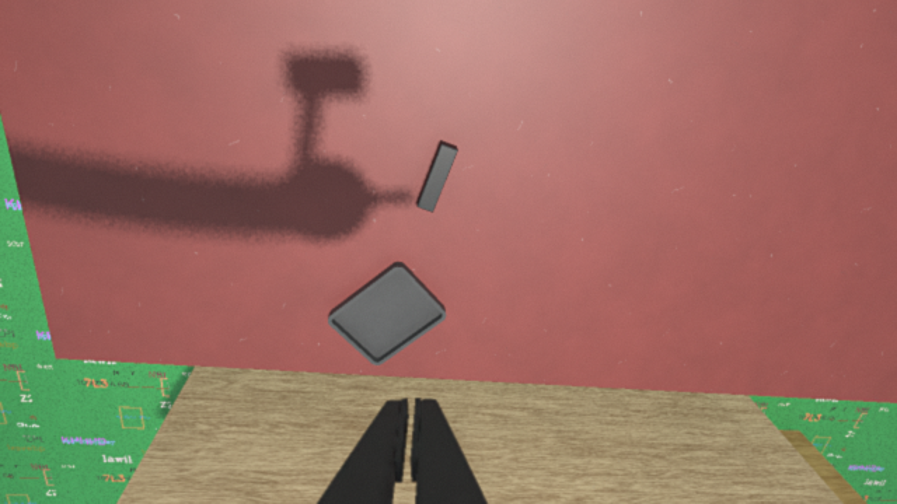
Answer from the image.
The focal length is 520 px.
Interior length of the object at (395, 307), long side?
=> 3.4 in
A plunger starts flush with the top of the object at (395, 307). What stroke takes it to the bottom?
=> 0.3 in
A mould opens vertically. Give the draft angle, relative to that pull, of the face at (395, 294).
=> 90 degrees
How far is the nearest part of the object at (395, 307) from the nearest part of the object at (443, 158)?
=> 2.4 in
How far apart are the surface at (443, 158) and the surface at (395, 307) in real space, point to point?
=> 6.2 in
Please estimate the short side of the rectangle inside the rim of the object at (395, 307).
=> 2.7 in
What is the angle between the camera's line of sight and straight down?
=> 26 degrees
